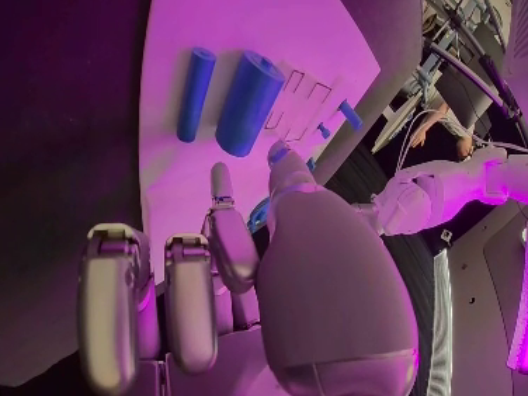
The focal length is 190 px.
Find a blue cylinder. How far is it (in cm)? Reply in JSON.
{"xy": [256, 84], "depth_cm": 11.2}
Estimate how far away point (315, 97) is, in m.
0.182
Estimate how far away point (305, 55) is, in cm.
15.2
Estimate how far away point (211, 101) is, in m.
0.129
